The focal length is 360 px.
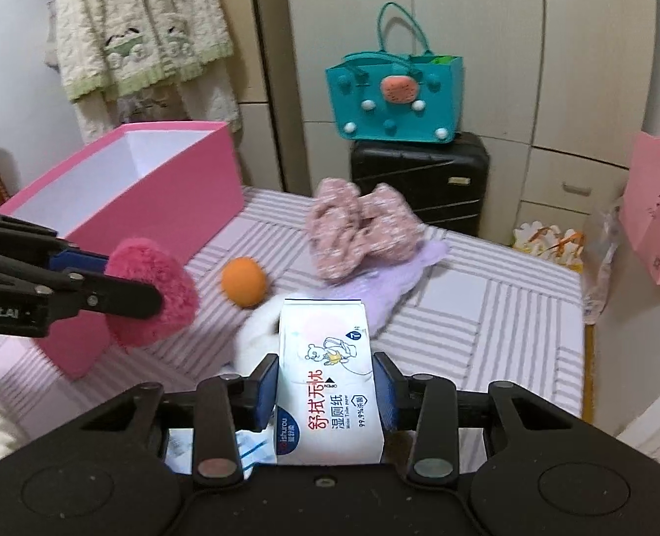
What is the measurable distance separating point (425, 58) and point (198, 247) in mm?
775

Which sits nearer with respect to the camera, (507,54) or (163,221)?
(163,221)

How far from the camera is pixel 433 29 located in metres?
0.79

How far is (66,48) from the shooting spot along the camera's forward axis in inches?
25.07

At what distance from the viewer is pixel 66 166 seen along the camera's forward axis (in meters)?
0.36

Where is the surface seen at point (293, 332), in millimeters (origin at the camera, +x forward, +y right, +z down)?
(146, -15, 26)

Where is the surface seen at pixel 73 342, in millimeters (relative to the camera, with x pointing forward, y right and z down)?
(242, -210, 59)

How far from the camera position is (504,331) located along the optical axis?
271 millimetres

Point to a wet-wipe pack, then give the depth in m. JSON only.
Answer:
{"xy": [330, 382], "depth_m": 0.131}

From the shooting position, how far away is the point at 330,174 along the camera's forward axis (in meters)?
1.19

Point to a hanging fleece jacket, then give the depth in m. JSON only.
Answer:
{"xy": [143, 22], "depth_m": 0.759}

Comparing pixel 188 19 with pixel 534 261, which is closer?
pixel 534 261

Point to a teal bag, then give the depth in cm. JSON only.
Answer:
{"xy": [394, 96], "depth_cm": 75.3}

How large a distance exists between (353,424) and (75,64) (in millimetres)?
1040

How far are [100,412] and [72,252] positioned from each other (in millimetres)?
148

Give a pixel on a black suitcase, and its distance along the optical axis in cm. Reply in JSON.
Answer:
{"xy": [421, 175], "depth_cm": 84.8}

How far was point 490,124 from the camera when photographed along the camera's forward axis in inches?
35.80

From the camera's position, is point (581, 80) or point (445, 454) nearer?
point (445, 454)

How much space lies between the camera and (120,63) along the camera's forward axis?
30.30 inches

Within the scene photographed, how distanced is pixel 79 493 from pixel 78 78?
40.63 inches

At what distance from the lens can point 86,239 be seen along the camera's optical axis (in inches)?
9.42
